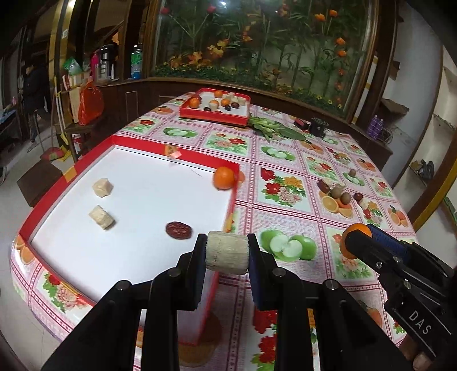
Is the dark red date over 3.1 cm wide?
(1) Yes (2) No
(2) No
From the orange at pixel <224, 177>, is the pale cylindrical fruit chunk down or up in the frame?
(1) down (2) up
(1) down
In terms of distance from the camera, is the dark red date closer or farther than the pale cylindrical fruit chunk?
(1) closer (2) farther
(2) farther
